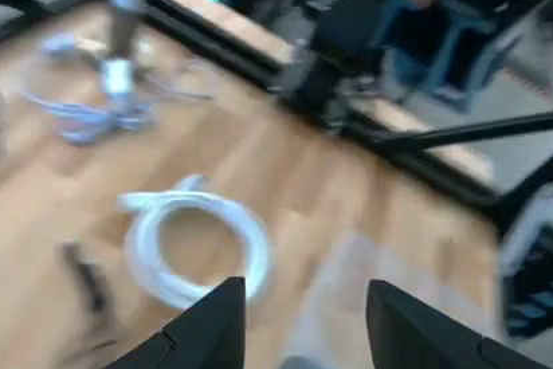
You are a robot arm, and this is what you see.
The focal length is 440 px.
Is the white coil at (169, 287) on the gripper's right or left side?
left
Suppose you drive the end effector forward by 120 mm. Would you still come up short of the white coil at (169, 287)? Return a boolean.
true
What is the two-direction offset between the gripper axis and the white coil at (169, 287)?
left 106 mm and down 135 mm
